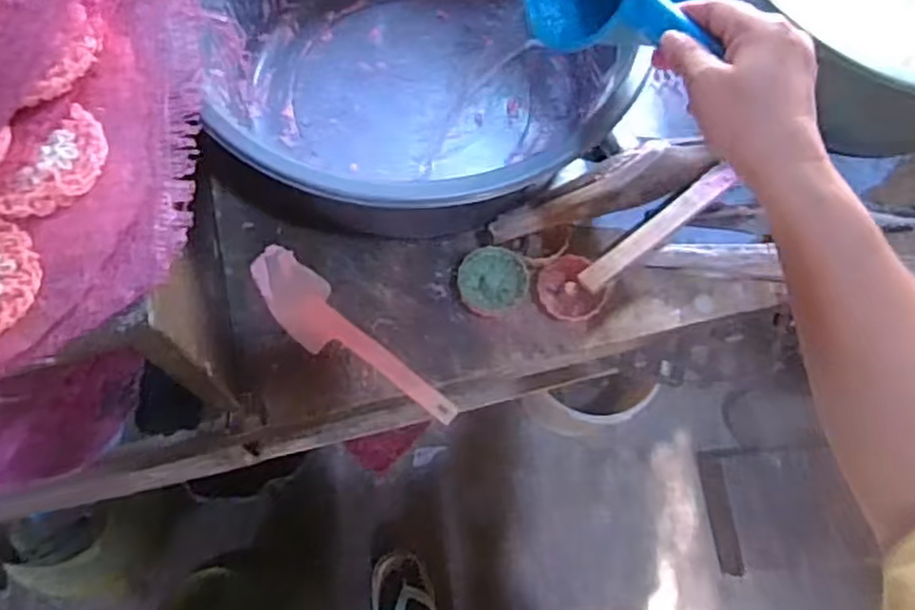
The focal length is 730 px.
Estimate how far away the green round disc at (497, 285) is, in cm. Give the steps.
Opposite edges: (455, 280), (529, 280)
Actual size: about 6.8 cm
Apparent size = 529 - 455 = 74 px
Distance from the camera = focal length * actual size / apparent size = 730 * 6.8 / 74 = 67.1 cm
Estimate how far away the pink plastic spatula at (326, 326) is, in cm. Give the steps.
Opposite edges: (263, 250), (446, 424)
Actual size: about 22.7 cm
Apparent size = sqrt((446 - 263)^2 + (424 - 250)^2) = 253 px
Distance from the camera = focal length * actual size / apparent size = 730 * 22.7 / 253 = 65.5 cm
